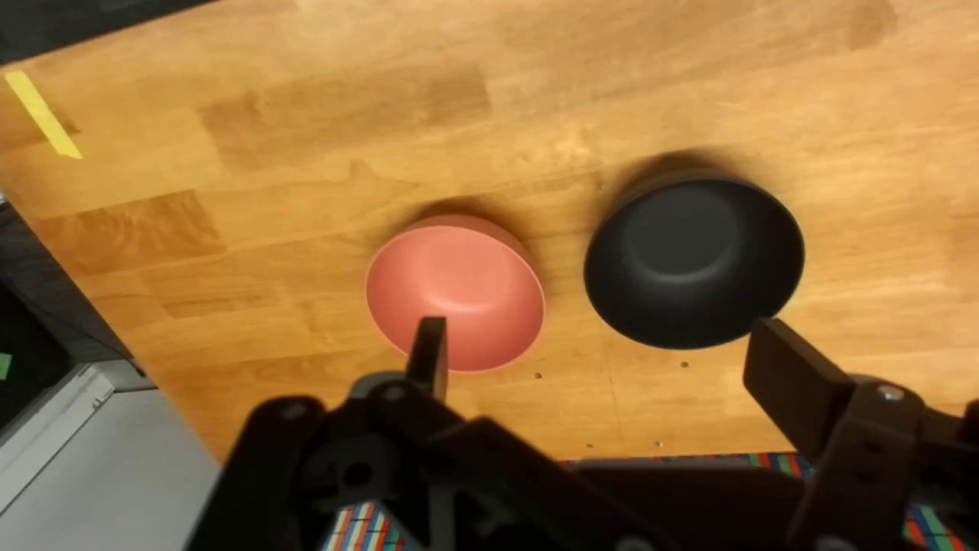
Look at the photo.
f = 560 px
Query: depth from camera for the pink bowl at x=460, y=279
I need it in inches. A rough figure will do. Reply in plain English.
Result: Estimated at 23 inches.
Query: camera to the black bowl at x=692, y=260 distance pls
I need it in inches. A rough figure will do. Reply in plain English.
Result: The depth is 21 inches.
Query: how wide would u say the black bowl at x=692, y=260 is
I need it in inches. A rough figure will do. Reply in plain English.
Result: 7 inches or so.
